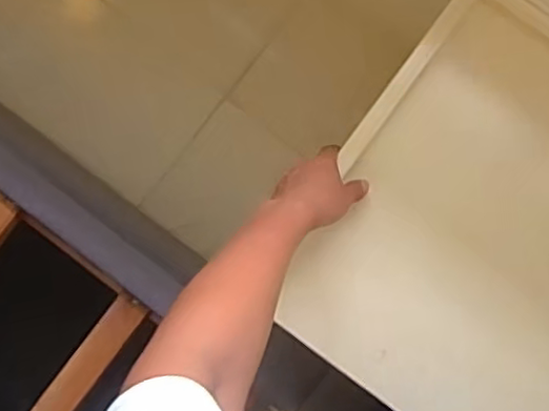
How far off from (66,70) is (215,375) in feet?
4.00

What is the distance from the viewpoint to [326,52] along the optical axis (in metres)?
1.49

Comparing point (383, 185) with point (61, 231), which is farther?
point (61, 231)

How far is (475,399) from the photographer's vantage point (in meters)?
0.65

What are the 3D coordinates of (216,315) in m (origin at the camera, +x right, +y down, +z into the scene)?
(-0.032, 0.066, 0.409)

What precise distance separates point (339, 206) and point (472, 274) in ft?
0.62

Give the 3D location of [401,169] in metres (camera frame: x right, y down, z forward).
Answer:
(0.133, -0.037, 0.668)

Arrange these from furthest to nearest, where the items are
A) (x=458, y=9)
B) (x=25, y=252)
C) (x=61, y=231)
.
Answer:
(x=25, y=252), (x=61, y=231), (x=458, y=9)

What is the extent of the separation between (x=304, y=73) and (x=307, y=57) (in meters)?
0.04

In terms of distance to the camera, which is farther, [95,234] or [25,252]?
[25,252]

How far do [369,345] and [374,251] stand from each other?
0.311 feet

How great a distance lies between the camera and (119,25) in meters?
1.47

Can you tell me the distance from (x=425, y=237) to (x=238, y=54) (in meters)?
0.91

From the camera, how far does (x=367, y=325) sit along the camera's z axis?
662 mm

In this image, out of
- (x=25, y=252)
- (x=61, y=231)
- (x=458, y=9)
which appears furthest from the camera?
(x=25, y=252)

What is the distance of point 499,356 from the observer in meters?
0.65

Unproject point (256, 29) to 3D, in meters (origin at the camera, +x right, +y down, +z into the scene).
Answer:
(-0.030, -0.380, 1.468)

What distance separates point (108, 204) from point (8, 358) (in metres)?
0.28

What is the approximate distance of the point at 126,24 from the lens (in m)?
1.47

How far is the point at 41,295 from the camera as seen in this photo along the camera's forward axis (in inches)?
47.76

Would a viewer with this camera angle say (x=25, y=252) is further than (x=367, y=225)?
Yes

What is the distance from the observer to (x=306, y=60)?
1.49m

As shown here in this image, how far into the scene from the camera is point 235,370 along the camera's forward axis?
412 mm
